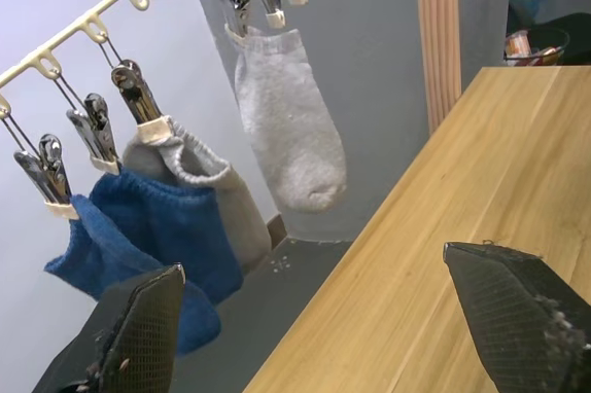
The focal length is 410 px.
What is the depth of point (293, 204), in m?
0.408
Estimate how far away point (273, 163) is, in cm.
38.5
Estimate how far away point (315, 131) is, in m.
0.372
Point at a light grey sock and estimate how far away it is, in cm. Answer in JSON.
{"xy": [287, 120], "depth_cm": 36.0}
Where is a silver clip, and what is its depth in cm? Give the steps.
Pixel: (127, 76)
Edges: (123, 97), (147, 85)
Size in pixels = √((147 - 123)² + (97 - 85)²) = 27 px
Physical size ≈ 1.8 cm
Depth = focal length × physical size / size in pixels = 410 × 1.8 / 27 = 27.3 cm
